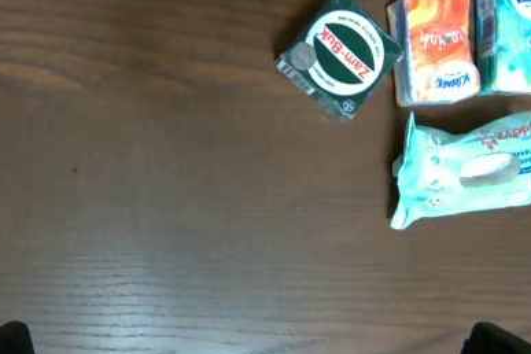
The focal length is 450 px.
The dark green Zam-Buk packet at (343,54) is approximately 5.9 centimetres in width.
